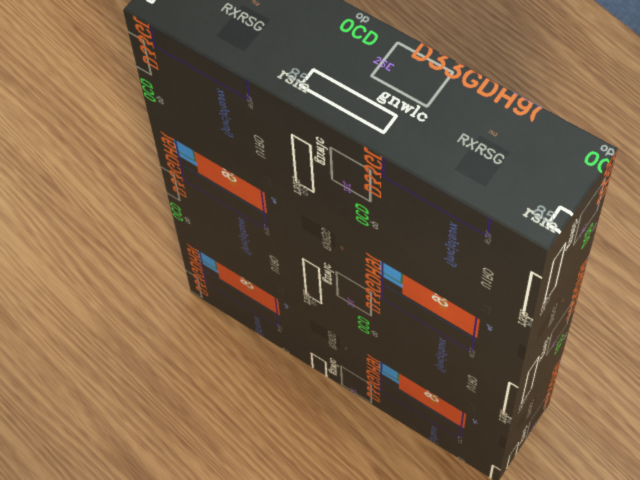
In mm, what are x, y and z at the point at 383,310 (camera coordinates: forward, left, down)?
(737, -30, 33)

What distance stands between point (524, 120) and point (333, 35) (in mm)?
85

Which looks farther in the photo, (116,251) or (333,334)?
(116,251)

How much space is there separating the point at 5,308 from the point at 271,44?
1.045ft

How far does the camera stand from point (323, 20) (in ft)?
2.106

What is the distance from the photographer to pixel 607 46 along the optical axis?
95.6 centimetres

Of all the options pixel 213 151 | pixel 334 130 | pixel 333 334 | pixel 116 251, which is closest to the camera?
pixel 334 130

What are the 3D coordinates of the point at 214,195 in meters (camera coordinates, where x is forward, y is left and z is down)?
(0.751, 0.050, -0.021)

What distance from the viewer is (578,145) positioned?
61.2cm

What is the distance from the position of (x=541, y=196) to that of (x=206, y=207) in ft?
0.715

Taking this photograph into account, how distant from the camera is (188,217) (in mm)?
796

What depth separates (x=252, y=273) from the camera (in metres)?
0.804

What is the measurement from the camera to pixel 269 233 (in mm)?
747

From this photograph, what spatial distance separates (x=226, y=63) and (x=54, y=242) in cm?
30.5

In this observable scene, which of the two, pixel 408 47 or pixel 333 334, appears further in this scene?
pixel 333 334

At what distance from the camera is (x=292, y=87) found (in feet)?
2.059

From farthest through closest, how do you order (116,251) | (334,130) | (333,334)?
(116,251) > (333,334) > (334,130)

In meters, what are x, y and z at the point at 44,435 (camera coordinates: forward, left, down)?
(0.853, 0.148, 0.105)

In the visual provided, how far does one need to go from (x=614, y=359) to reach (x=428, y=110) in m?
0.293

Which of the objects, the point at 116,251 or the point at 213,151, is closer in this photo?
the point at 213,151

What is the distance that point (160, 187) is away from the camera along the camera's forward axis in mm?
921

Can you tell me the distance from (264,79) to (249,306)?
0.240 m

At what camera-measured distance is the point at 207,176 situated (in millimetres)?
737
